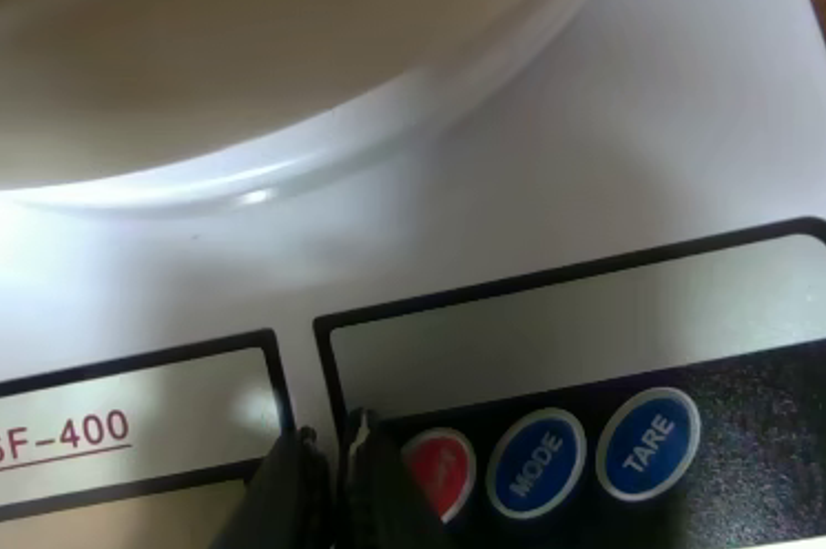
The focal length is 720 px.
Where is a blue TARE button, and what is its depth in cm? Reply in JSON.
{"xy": [649, 441], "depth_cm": 9.0}
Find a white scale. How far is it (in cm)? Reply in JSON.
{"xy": [645, 191], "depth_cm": 9.2}
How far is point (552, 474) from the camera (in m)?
0.091
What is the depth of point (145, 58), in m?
0.099
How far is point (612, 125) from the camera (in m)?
0.094
